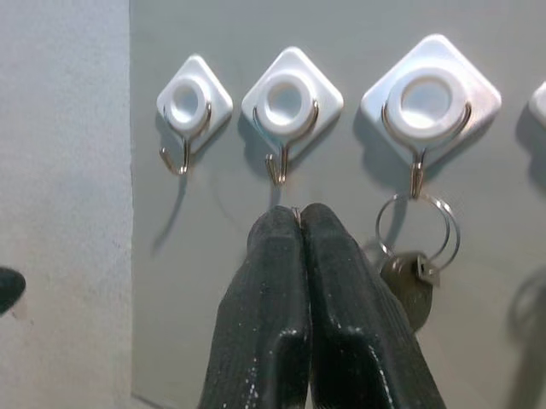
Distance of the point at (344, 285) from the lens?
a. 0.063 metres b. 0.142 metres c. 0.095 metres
a
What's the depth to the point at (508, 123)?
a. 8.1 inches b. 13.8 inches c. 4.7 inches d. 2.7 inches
c
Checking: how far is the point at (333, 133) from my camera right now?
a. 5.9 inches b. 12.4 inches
a
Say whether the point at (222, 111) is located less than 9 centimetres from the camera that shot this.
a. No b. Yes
a
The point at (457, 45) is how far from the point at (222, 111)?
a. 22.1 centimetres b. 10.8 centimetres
b
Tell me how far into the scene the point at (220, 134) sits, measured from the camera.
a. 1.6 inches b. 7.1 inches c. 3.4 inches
b
